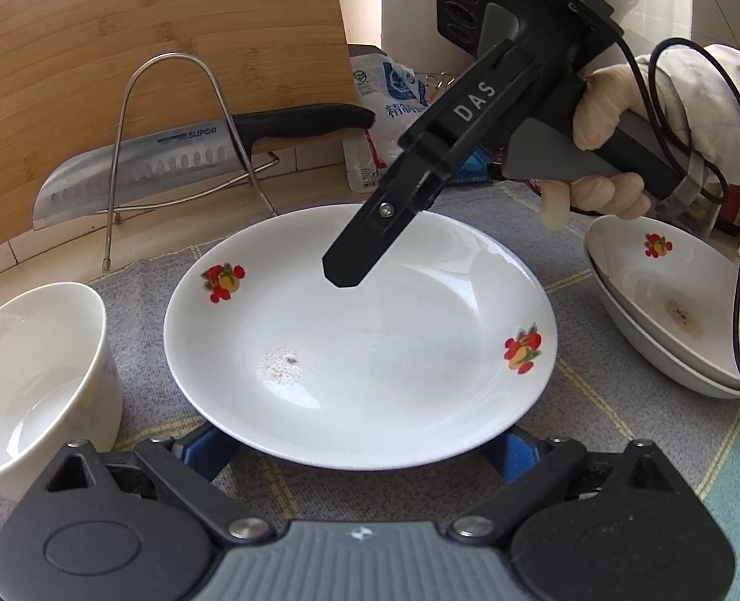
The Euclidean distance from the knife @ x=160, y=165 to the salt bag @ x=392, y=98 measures 8.7 inches.
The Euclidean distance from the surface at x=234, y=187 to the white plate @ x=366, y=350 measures 10.5 inches.
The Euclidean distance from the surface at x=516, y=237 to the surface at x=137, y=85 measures 12.8 inches.
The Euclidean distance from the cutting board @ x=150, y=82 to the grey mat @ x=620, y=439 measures 15.0 inches.
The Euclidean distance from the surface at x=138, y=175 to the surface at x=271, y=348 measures 7.3 inches.
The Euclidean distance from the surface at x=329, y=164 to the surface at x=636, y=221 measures 12.7 inches.
